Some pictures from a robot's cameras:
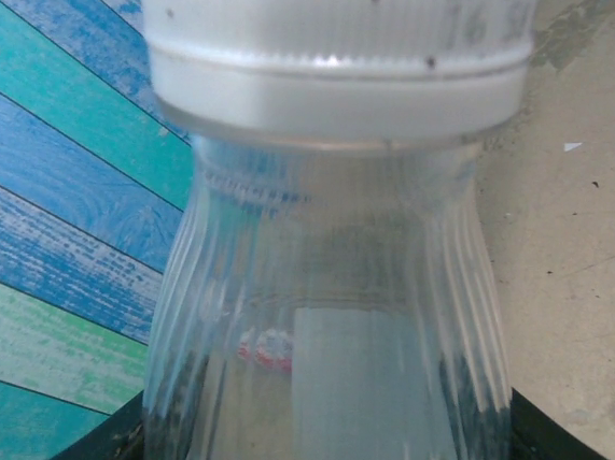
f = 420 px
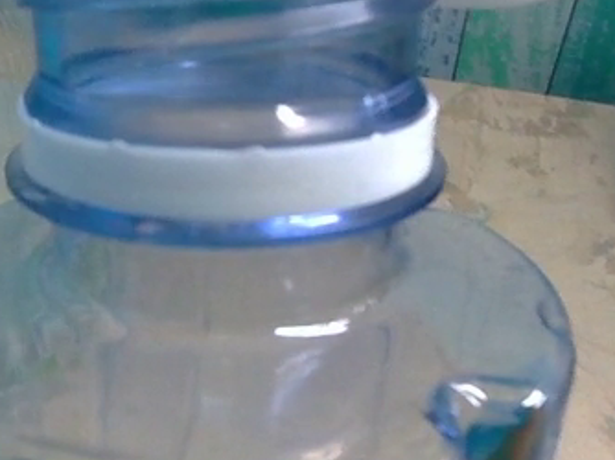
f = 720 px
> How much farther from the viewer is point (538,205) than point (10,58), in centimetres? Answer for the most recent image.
About 22.9 centimetres.
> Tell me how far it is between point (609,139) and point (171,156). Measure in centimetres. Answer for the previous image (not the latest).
About 54.3 centimetres.
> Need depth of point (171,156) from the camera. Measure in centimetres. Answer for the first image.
About 63.3 centimetres.
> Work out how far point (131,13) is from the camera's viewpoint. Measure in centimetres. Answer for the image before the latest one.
About 60.9 centimetres.
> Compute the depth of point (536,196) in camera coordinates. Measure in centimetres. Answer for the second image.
About 46.9 centimetres.
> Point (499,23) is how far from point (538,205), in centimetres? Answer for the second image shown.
About 22.9 centimetres.
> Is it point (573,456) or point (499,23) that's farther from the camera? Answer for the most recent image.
Point (499,23).
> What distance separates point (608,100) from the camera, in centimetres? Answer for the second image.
About 64.6 centimetres.
